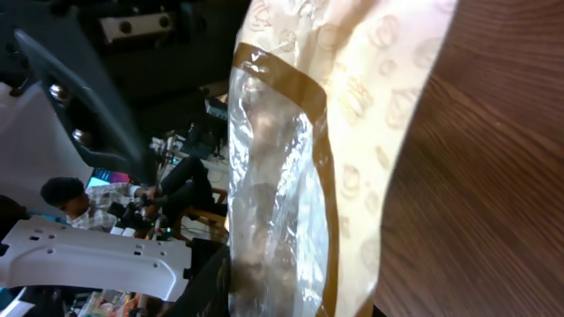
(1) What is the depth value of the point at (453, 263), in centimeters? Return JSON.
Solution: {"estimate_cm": 26.4}
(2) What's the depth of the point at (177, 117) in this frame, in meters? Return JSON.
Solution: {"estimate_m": 0.161}
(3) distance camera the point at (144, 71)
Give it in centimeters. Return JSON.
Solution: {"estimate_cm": 14.5}
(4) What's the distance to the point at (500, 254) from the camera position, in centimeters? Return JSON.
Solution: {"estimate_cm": 23.7}
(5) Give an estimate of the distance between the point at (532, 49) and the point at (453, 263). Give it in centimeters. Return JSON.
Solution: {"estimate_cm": 22.2}
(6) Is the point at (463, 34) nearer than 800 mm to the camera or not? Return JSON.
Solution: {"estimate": true}
